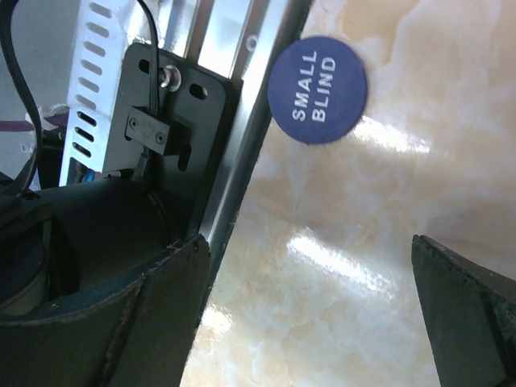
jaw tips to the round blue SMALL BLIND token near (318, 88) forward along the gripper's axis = 5.7cm
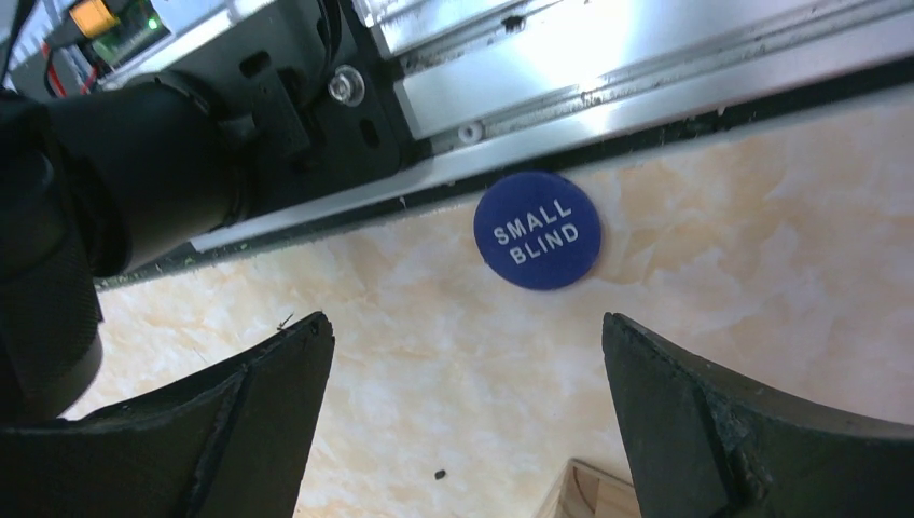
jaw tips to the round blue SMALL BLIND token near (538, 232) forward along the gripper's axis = 3.8cm
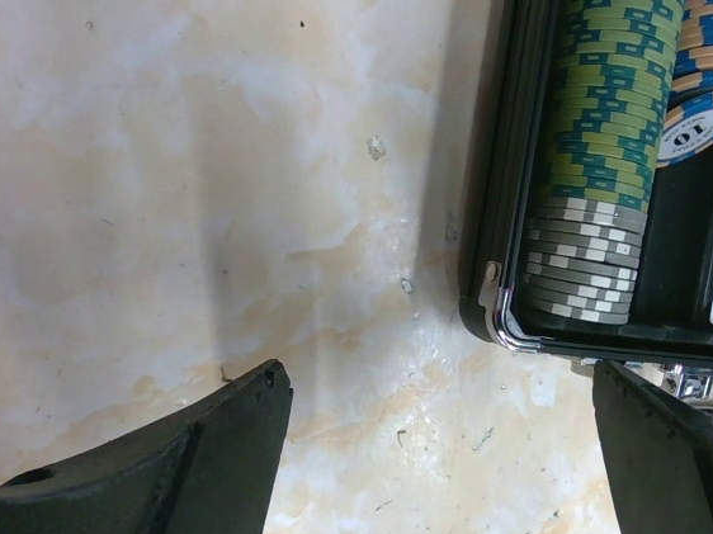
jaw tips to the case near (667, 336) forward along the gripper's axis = 3.6cm
